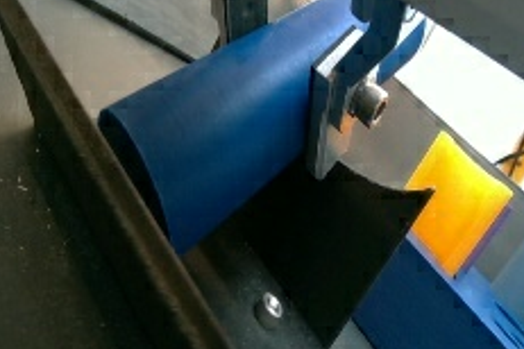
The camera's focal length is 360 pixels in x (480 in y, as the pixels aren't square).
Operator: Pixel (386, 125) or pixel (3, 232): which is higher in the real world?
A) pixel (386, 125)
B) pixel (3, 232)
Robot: A) pixel (386, 125)
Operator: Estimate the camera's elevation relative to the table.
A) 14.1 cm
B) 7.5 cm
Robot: B) 7.5 cm
